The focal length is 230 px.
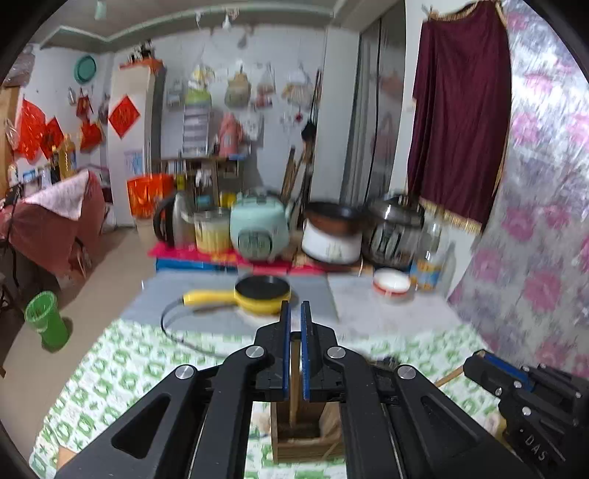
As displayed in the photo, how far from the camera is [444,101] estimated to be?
626mm

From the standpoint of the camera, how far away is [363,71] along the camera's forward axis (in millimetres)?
1581

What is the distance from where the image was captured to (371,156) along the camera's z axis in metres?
2.017

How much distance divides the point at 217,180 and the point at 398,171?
142.5cm

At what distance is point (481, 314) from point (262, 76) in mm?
2390

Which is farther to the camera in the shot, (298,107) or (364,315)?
(298,107)

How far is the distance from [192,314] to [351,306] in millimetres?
430

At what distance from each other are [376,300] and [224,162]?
1.693 meters

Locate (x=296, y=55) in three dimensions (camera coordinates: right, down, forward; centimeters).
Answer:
(1.2, -189.8, 159.4)

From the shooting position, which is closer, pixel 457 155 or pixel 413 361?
pixel 413 361

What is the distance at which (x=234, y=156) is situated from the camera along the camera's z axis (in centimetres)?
171.0

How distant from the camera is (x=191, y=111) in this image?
1493 mm

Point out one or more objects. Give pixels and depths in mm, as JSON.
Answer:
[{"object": "wooden holder", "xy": [307, 440], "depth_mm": 175}, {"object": "counter", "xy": [122, 365], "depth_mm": 312}]

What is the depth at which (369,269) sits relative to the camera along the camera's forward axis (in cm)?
81.2

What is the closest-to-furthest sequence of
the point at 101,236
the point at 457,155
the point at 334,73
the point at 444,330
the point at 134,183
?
the point at 444,330, the point at 457,155, the point at 134,183, the point at 334,73, the point at 101,236

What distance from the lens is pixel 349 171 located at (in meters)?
2.082

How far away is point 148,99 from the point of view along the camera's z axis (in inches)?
56.01

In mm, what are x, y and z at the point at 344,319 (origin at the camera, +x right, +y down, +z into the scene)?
(126, 177, 561)
